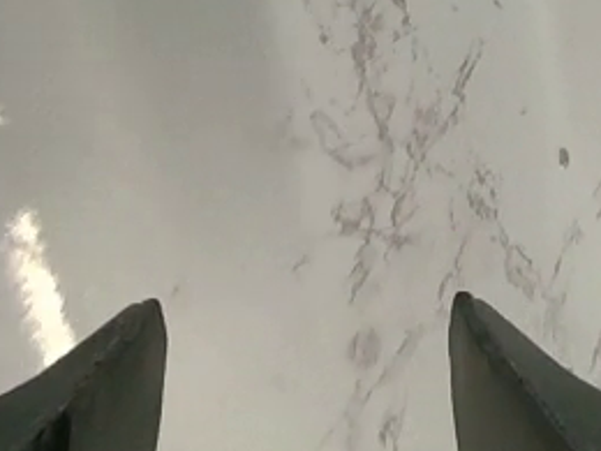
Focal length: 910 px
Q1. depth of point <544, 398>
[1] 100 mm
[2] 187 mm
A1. [1]

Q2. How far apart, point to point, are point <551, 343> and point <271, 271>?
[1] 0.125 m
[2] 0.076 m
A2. [1]

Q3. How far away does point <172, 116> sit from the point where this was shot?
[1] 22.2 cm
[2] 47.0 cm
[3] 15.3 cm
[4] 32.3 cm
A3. [1]

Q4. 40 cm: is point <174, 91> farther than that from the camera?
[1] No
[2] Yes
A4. [1]

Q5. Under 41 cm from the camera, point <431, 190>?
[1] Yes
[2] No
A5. [1]

